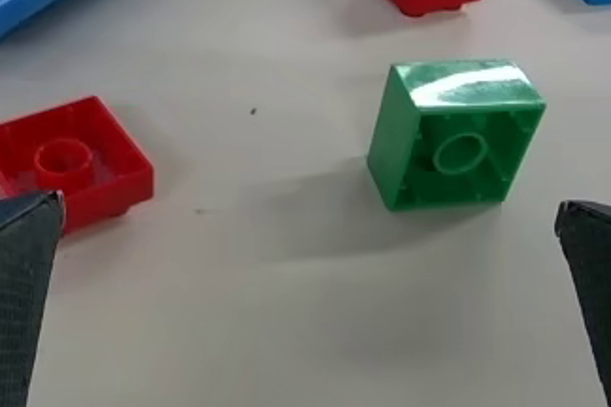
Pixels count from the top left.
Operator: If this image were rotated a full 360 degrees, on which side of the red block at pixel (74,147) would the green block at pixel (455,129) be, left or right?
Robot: Right.
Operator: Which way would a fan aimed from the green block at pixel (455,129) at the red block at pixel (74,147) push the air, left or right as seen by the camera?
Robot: Left.
